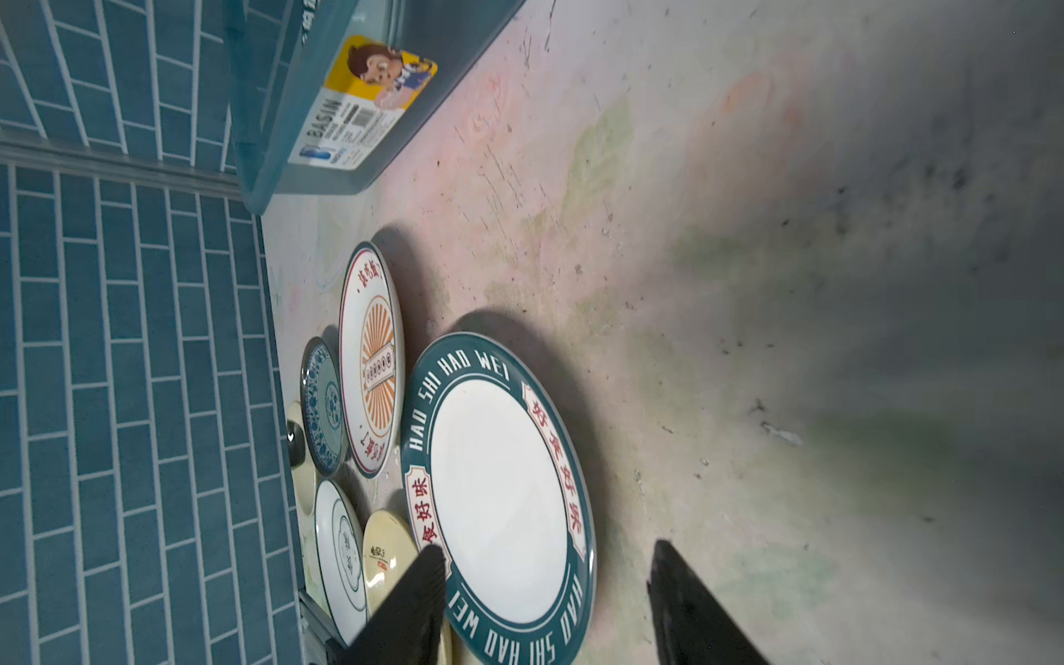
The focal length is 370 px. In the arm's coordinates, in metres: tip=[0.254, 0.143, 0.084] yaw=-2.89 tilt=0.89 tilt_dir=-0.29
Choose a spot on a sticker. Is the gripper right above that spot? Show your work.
Sticker: pixel (378, 77)
Going straight down, the gripper lands at: (678, 475)
Gap right in the image ≈ -0.139 m
Gap up in the image ≈ 0.176 m
Image right, in the arm's axes = (cos(yaw), sin(yaw)) = (cos(-2.89), sin(-2.89)) = (-0.969, -0.249)
Image up, in the arm's axes = (-sin(yaw), cos(yaw)) = (0.249, -0.969)
Move = gap right * image right + gap up * image up = -0.139 * (-0.969, -0.249) + 0.176 * (0.249, -0.969) = (0.179, -0.136) m
Target = tip + move = (0.254, 0.143) + (0.179, -0.136) = (0.433, 0.007) m
Distance to move = sqrt(0.179^2 + (-0.136)^2) = 0.225 m
Lined up (within 0.02 m)? 0.225 >= 0.02, so no
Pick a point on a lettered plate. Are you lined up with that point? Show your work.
Lettered plate: pixel (371, 322)
Going straight down, the gripper lands at: (678, 475)
Gap right in the image ≈ -0.282 m
Gap up in the image ≈ 0.055 m
Image right, in the arm's axes = (cos(yaw), sin(yaw)) = (cos(-2.89), sin(-2.89)) = (-0.969, -0.249)
Image up, in the arm's axes = (-sin(yaw), cos(yaw)) = (0.249, -0.969)
Move = gap right * image right + gap up * image up = -0.282 * (-0.969, -0.249) + 0.055 * (0.249, -0.969) = (0.287, 0.017) m
Target = tip + move = (0.254, 0.143) + (0.287, 0.017) = (0.541, 0.160) m
Distance to move = sqrt(0.287^2 + 0.017^2) = 0.288 m
Lined up (within 0.02 m)? 0.288 >= 0.02, so no
